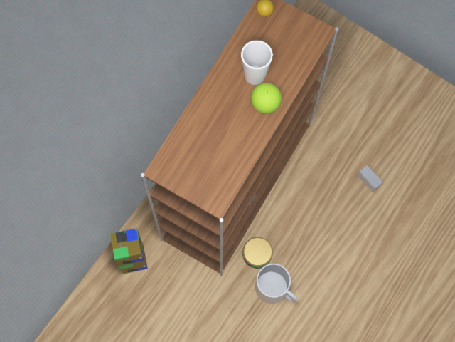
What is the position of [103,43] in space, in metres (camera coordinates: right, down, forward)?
(-0.498, -0.510, 3.495)

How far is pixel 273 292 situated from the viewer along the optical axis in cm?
242.7

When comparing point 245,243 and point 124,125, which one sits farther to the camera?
point 124,125

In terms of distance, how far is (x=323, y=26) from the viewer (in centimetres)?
197.1

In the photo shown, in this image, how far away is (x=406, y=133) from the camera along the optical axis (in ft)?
8.439

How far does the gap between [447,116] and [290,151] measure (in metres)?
0.485

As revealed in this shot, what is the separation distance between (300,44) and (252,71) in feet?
0.579

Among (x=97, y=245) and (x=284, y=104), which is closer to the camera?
(x=284, y=104)

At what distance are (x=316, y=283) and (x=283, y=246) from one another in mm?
140

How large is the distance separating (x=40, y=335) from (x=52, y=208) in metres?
0.965

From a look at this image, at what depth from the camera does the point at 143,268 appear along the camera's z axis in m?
2.427

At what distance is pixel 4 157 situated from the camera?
10.994 ft

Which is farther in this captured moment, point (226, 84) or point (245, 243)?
point (245, 243)

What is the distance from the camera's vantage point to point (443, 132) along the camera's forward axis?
257.4cm

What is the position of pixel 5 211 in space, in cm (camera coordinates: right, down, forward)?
(-84.0, 15.5, 328.8)

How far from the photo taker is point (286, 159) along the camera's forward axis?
8.314 feet

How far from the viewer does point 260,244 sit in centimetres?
243.6
